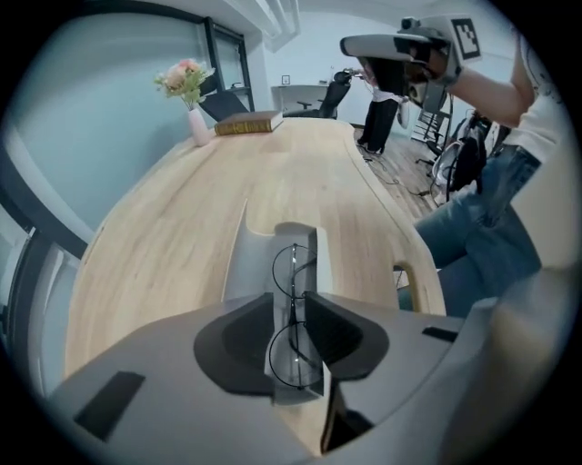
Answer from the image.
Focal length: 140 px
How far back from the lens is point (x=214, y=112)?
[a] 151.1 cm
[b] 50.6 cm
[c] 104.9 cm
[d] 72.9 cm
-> b
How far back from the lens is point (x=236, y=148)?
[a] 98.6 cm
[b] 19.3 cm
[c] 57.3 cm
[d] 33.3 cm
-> d
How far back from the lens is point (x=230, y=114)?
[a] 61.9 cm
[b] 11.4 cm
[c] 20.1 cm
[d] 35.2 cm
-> a
